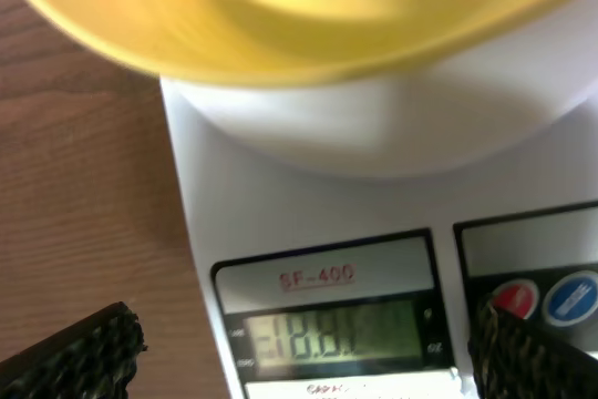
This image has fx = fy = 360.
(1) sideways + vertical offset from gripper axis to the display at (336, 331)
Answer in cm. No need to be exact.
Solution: right by 1 cm and down by 1 cm
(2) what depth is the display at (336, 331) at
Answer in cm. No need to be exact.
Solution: 11 cm
